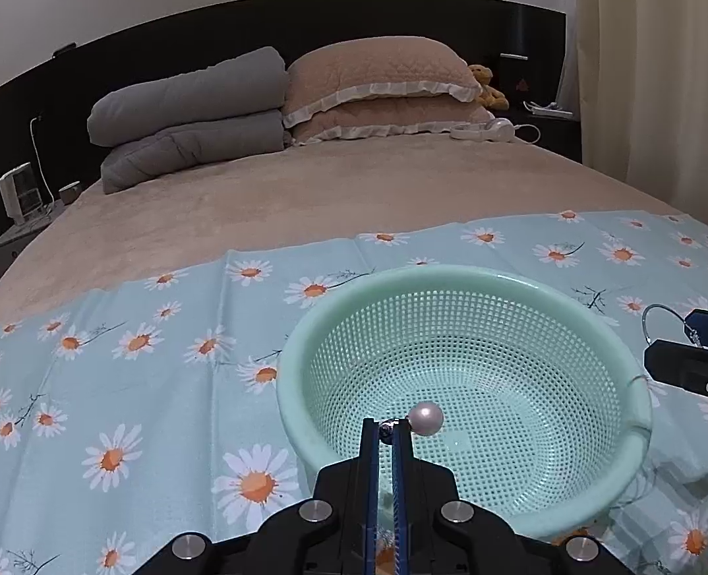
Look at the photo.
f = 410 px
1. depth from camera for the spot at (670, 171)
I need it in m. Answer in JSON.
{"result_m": 1.062}
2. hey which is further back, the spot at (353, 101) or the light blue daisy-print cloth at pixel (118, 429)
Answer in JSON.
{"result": "spot at (353, 101)"}
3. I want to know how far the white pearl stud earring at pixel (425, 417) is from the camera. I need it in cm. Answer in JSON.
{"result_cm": 12.2}
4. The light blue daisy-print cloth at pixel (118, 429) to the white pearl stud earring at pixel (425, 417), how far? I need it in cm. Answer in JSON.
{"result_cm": 27.3}
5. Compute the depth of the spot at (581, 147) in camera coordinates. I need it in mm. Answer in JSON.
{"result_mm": 1440}
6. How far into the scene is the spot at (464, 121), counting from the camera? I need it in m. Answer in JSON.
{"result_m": 1.235}
